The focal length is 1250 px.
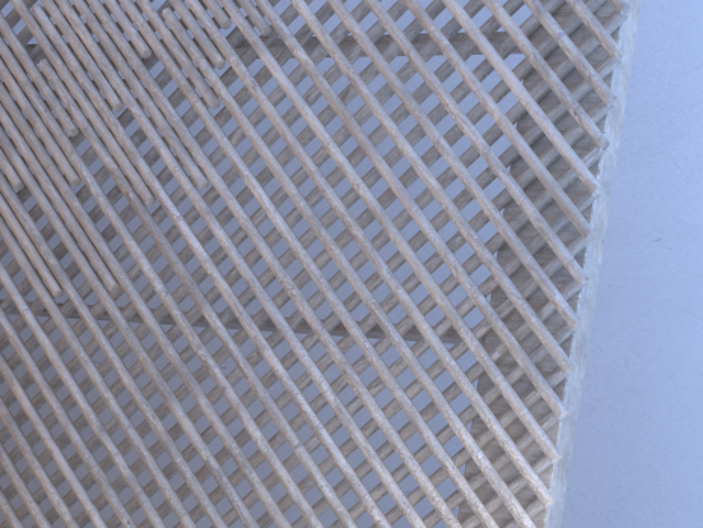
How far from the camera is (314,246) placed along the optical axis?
5037 millimetres

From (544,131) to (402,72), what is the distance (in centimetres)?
49

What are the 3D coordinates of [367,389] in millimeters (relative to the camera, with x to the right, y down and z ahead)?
(38, 325, 3425)

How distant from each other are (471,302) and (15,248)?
58.0 inches

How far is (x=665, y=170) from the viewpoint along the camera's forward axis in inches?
171

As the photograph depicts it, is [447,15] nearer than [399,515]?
No

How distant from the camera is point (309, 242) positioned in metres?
3.70

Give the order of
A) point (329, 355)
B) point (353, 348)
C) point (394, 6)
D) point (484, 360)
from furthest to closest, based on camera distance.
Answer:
point (353, 348) > point (394, 6) > point (329, 355) > point (484, 360)

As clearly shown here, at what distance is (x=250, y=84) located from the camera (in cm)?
385

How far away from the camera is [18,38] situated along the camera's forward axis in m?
4.37

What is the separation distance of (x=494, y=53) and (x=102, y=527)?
168 cm

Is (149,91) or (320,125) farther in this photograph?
(149,91)

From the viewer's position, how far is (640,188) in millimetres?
4362

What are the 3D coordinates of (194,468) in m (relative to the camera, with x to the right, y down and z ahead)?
(-0.63, 0.79, 5.05)

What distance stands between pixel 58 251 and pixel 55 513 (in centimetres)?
79

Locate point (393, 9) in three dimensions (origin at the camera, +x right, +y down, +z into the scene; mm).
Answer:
(126, -645, 3781)

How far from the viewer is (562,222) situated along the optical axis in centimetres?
337

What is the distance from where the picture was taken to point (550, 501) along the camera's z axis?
308cm

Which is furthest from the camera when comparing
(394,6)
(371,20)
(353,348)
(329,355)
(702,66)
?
(371,20)

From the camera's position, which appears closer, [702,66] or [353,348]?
[702,66]

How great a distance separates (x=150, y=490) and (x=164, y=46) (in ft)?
4.26

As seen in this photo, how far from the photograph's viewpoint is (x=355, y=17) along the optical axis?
3.84m

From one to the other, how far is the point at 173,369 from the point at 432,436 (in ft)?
2.89
